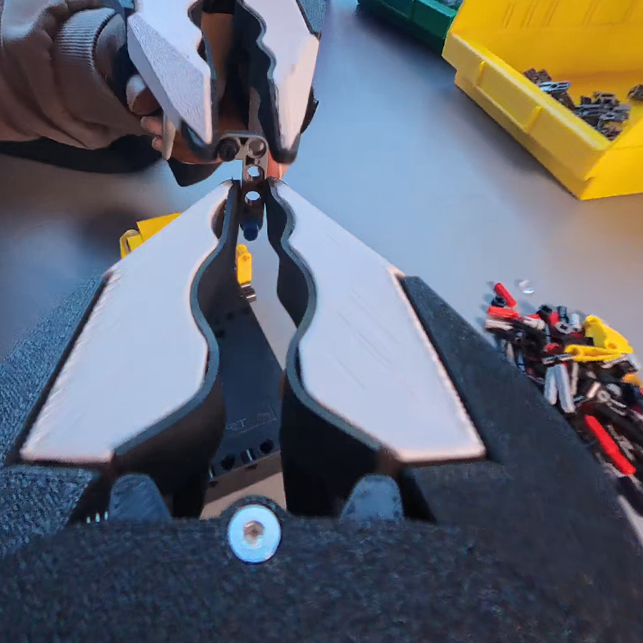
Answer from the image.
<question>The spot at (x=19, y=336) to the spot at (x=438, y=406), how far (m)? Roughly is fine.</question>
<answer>0.23</answer>
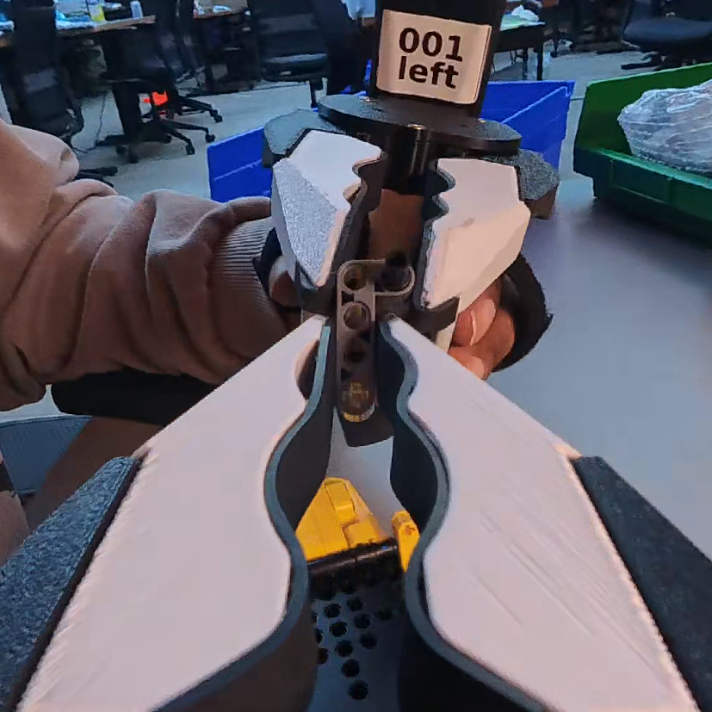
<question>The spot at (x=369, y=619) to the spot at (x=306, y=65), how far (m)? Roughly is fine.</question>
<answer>4.10</answer>
